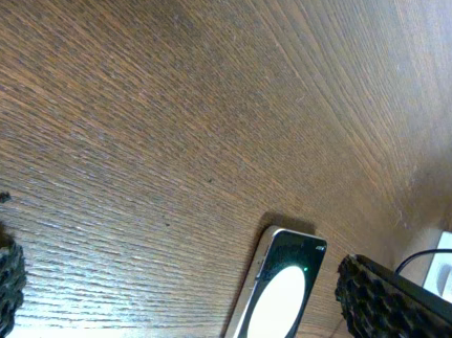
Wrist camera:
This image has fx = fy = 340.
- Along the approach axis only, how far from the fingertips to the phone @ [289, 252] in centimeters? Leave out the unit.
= 7.8
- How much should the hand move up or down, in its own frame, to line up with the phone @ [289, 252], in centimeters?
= 6.6 down
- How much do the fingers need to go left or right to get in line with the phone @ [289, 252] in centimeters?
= 5.9 right
